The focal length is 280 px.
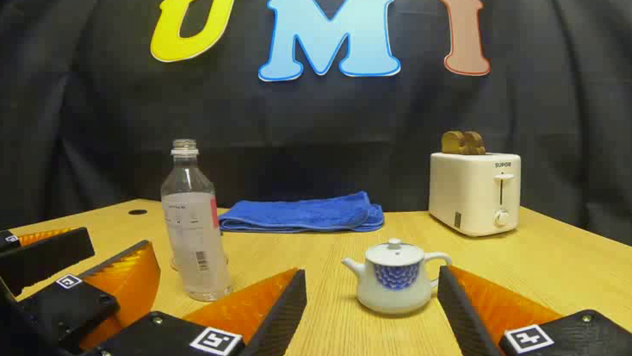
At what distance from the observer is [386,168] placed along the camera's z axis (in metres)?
0.664

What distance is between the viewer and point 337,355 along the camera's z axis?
193mm

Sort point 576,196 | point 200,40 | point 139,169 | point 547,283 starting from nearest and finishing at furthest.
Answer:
point 547,283
point 576,196
point 200,40
point 139,169

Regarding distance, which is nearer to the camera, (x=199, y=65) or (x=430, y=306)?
(x=430, y=306)

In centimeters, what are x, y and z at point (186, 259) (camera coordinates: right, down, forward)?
(-14.3, 10.0, 26.4)

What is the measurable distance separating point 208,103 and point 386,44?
500 mm

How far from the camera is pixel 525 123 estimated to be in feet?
1.939

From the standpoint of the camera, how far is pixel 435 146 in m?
0.644

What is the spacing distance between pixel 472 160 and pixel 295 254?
1.135ft

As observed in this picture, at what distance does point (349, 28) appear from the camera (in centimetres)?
62.3

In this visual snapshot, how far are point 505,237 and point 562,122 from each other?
17.62 inches

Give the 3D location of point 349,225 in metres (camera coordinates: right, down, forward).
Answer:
(0.063, 0.107, 0.537)

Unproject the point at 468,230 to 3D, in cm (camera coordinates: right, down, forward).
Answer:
(26.6, 11.3, 42.9)

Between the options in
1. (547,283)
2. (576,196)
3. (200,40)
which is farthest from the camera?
(200,40)

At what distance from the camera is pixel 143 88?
26.33 inches

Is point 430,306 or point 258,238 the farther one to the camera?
point 258,238

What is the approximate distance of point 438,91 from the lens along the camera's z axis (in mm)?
624

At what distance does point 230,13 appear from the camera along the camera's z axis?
2.102 feet

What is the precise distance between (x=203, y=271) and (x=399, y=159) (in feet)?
1.766

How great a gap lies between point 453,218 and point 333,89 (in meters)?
0.439

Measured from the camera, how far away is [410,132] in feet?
2.116

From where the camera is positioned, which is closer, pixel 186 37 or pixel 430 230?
pixel 430 230

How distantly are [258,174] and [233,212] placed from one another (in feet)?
0.485
